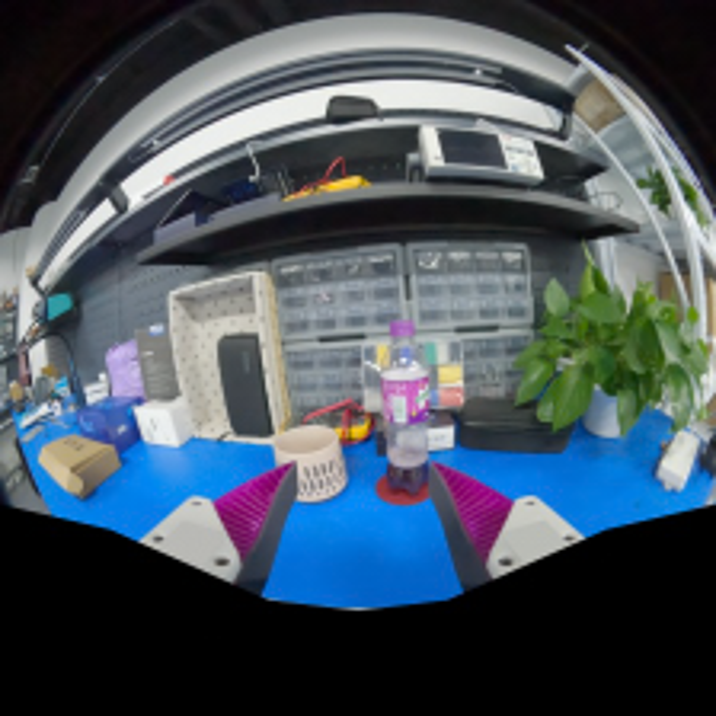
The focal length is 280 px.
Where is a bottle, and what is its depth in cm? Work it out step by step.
Location: (407, 385)
Edge pixels: (385, 407), (426, 407)
Size in pixels = 426 - 385 = 41 px
Real size: about 5.0 cm
Distance from the camera = focal length * real size / size in pixels = 280 * 5.0 / 41 = 34.1 cm
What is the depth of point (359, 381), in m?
0.60
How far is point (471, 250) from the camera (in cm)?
51.1
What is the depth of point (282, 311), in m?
0.58
